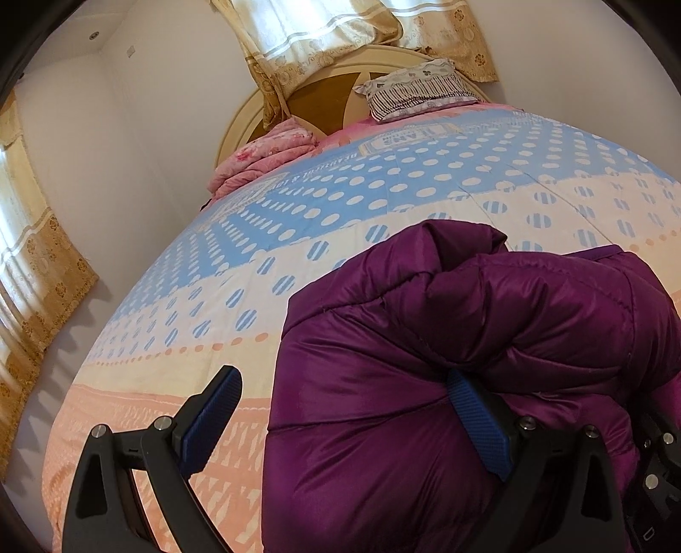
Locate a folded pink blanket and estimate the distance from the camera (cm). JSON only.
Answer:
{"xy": [264, 157], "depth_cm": 104.8}

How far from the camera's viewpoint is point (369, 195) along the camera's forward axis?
385 mm

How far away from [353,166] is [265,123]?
116.5 centimetres

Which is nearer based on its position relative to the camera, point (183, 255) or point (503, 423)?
point (503, 423)

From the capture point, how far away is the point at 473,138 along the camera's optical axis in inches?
17.86

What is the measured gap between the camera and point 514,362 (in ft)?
0.258

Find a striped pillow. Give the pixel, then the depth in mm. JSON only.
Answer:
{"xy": [417, 91], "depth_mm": 950}

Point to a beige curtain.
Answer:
(319, 30)

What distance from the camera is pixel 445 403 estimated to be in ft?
0.302

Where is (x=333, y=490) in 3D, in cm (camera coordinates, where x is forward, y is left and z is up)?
(7.0, 0.3, -6.6)

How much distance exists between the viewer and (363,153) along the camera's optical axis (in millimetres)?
619

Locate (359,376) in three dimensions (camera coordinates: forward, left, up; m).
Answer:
(0.098, -0.006, -0.032)

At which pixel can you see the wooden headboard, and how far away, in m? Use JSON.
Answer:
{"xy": [323, 101], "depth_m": 1.203}

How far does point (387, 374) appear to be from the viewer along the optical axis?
9.8 cm

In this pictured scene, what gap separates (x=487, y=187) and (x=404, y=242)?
0.858 ft

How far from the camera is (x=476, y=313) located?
0.270 feet

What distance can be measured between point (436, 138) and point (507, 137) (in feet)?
0.587

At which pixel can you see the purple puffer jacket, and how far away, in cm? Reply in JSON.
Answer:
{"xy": [447, 362], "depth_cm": 9.2}

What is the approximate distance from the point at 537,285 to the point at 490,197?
0.792 feet

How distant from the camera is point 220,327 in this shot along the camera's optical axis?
27.3 cm

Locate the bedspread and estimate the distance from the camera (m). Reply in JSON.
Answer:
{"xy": [170, 403], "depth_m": 0.211}

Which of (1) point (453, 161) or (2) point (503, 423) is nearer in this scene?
(2) point (503, 423)

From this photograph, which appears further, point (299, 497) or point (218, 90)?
point (218, 90)
